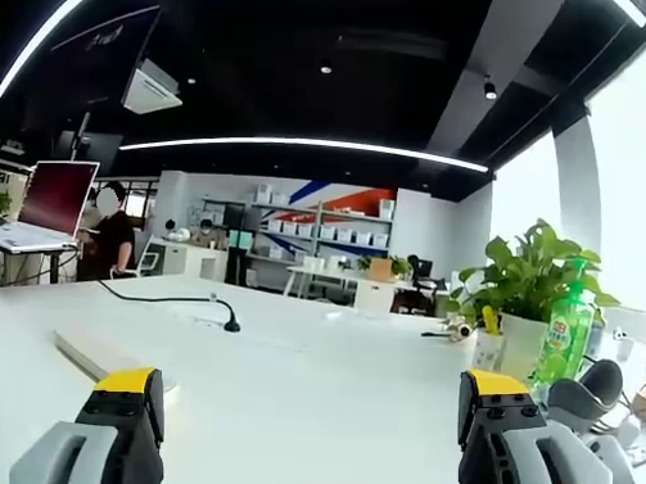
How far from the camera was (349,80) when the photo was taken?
8.902 feet

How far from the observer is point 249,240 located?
13.158 ft

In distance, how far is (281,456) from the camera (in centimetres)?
19.6

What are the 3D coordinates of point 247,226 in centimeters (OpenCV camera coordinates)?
(-114.9, -23.9, 400.1)

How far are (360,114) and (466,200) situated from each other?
2715mm

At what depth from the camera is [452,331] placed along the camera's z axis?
74.9 centimetres

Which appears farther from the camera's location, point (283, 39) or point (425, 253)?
point (425, 253)

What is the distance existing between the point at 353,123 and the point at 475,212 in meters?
2.62

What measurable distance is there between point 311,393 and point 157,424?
0.31 meters

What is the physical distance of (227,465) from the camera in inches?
6.50

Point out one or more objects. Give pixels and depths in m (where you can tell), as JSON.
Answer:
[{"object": "person", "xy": [111, 238], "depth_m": 1.654}, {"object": "potted plant", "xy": [534, 285], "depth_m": 0.459}, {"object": "green bottle", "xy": [567, 330]}]

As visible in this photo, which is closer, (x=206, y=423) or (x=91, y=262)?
(x=206, y=423)

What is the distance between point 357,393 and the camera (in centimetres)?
35.7

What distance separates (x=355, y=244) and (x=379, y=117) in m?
2.47

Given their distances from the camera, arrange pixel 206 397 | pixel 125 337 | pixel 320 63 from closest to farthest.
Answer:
pixel 206 397 < pixel 125 337 < pixel 320 63

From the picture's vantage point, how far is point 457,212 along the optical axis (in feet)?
16.48

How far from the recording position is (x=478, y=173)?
158.23 inches

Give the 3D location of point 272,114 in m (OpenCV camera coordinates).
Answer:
(-0.734, -1.916, 3.700)
